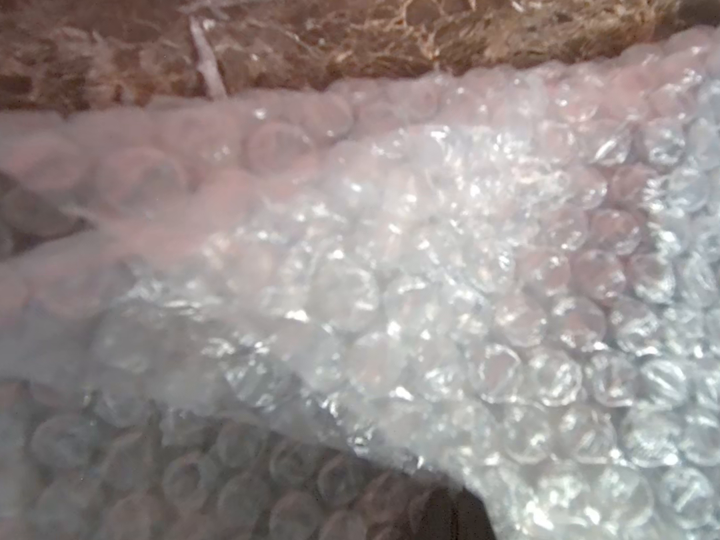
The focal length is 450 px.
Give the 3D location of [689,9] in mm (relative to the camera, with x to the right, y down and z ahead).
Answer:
(96, -72, 113)

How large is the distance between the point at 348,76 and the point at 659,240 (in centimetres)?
8.3

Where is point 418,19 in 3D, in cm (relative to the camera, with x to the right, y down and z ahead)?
(1.6, -6.1, 11.4)

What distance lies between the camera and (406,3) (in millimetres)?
115

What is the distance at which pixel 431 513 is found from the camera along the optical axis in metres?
0.08

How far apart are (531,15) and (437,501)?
0.376 ft

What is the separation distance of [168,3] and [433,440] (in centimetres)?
11.3

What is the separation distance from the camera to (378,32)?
0.374ft

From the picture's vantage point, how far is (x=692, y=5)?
0.11m

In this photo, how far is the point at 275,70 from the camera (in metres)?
0.11

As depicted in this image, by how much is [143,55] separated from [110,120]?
1.6 cm

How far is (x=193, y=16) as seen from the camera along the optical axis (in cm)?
11.5

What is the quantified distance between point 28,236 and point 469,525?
10.7 centimetres

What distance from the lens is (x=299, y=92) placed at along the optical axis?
0.11 metres

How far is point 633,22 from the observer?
113mm

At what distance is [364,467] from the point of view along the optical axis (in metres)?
0.10

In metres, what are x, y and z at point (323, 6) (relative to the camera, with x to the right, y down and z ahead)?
(-0.008, -0.062, 0.115)

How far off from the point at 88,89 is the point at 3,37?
0.02 meters
